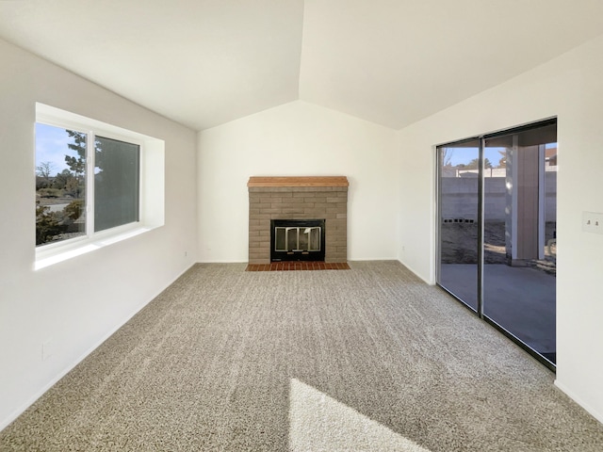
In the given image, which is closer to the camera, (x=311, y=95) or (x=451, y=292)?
(x=451, y=292)

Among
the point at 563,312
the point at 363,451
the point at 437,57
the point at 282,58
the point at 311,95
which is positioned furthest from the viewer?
the point at 311,95

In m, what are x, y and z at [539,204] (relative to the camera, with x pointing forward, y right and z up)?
(3.59, 2.51, 0.22)

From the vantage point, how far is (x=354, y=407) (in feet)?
6.75

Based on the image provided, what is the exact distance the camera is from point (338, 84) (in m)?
4.38

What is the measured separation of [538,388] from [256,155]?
493 cm

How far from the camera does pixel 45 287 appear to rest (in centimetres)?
226

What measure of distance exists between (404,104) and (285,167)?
2.34 m

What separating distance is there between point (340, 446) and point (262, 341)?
4.33ft

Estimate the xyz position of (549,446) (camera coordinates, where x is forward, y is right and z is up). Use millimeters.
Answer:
(1728, 1257, -1119)

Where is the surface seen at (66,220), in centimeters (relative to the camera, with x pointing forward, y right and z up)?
(291, -201, 4)

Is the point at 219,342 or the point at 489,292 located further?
the point at 489,292

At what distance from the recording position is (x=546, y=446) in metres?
1.73

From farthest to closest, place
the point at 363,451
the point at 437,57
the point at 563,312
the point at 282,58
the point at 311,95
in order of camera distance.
the point at 311,95 → the point at 282,58 → the point at 437,57 → the point at 563,312 → the point at 363,451

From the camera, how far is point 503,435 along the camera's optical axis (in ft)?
5.94

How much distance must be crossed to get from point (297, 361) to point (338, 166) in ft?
13.2

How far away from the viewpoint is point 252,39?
2895 millimetres

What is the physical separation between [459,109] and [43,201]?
4.00 metres

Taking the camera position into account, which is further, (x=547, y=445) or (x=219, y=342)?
(x=219, y=342)

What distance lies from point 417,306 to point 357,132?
334cm

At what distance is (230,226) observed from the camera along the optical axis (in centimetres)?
598

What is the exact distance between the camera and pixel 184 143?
17.4ft

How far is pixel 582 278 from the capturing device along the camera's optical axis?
2088 mm
